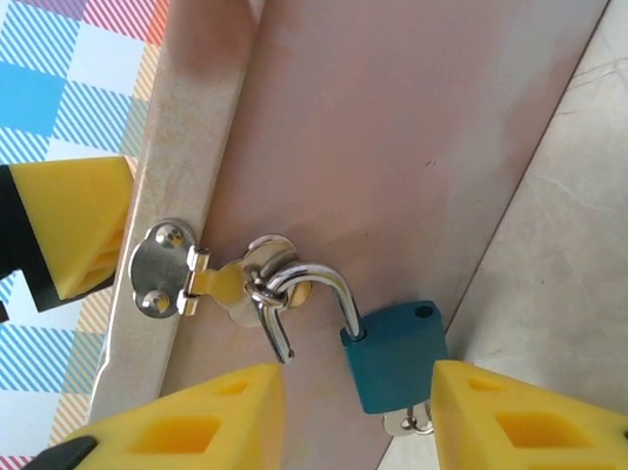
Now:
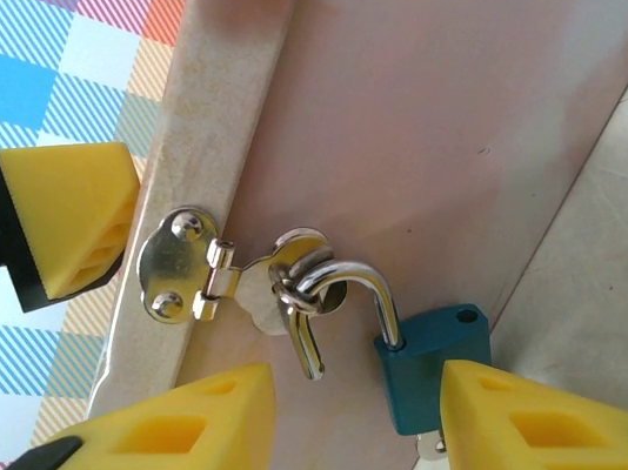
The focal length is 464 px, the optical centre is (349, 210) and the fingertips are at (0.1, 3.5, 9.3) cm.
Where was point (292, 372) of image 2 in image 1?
[266, 358]
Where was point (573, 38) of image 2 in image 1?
[504, 61]
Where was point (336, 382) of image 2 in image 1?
[308, 368]
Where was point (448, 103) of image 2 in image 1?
[395, 122]
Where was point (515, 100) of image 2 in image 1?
[456, 117]
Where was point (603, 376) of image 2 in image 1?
[536, 359]
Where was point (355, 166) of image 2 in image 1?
[317, 179]
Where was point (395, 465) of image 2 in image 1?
[371, 443]
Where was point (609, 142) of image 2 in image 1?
[544, 152]
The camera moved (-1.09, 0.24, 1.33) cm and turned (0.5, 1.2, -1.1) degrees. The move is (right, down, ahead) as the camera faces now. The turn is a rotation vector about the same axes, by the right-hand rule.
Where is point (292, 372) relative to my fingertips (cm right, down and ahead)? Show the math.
Same point in image 1: (266, 358)
Lens distortion: small
Without the rotation = (266, 358) rotated by (-0.5, -1.2, 1.1) degrees = (253, 361)
Shift in x = 253 - 292 = -39 px
Pixels from centre = 253 - 349 = -96 px
Depth = (focal length * move right - pixels from centre * move ahead) / shift = (464 * (-1.09) - (-96) * 1.33) / (-39) = (-505.76 - (-127.68)) / (-39) = -378.08 / (-39) = 9.7 cm
Right of the camera = (x - centre x) * depth / focal length = (292 - 349) * 9.7 / 464 = -1.2 cm
Down from the camera = (y - centre y) * depth / focal length = (372 - 210) * 9.7 / 464 = 3.4 cm
From the fingertips = (right, down, depth) - fingertips = (-1.2, 3.4, 9.7) - (0.1, 3.5, 9.3) = (-1.3, -0.1, 0.4) cm
Is that point where the fingertips would close? yes
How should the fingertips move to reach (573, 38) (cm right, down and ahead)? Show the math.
Same point in image 1: (504, 61)
Lens distortion: small
Without the rotation = (504, 61) rotated by (-0.5, -1.2, 1.1) degrees = (496, 69)
Shift in x = 496 - 573 = -77 px
Pixels from centre = 496 - 349 = 147 px
Depth = (focal length * move right - pixels from centre * move ahead) / shift = (464 * (-1.09) - 147 * 1.33) / (-77) = (-505.76 - 195.51) / (-77) = -701.27 / (-77) = 9.1 cm
Right of the camera = (x - centre x) * depth / focal length = (573 - 349) * 9.1 / 464 = 4.4 cm
Down from the camera = (y - centre y) * depth / focal length = (38 - 210) * 9.1 / 464 = -3.4 cm
From the fingertips = (right, down, depth) - fingertips = (4.4, -3.4, 9.1) - (0.1, 3.5, 9.3) = (4.3, -6.9, -0.2) cm
Is that point where the fingertips would close? no
